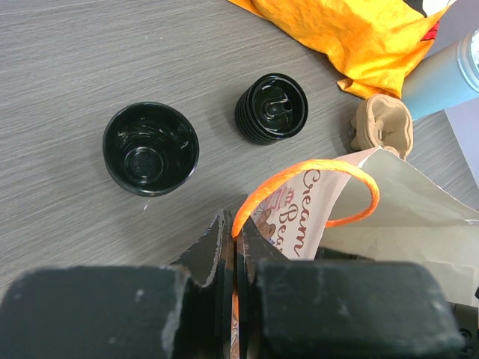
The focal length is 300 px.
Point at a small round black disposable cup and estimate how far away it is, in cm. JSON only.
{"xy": [150, 141], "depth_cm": 34.3}
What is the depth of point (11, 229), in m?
0.325
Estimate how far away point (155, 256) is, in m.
0.379
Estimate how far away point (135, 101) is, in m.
0.399
